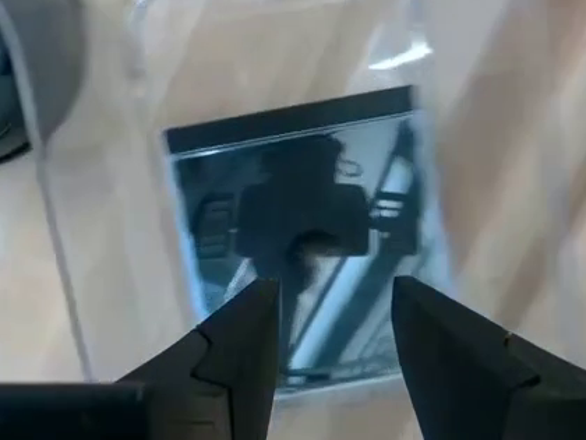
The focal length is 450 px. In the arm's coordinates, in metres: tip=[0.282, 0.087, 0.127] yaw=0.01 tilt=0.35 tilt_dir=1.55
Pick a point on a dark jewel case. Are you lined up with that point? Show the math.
Dark jewel case: at (300, 284)
Where the gripper would land: (323, 258)
Offset right in the picture ≈ -0.012 m
Offset up in the picture ≈ -0.013 m
Picture right, in the arm's axes = (cos(yaw), sin(yaw)) = (cos(0.01), sin(0.01)) = (1.000, 0.010)
Picture up, in the arm's axes = (-sin(yaw), cos(yaw)) = (-0.010, 1.000)
Move = offset right × picture right + offset up × picture up = -0.012 × (1.000, 0.010) + (-0.013) × (-0.010, 1.000) = (-0.012, -0.013) m
New position = tip + move = (0.282, 0.087) + (-0.012, -0.013) = (0.270, 0.074) m
Length of the move = √((-0.012)² + (-0.013)²) = 0.018 m
Lined up (within 0.02 m)? 0.018 < 0.02, so yes
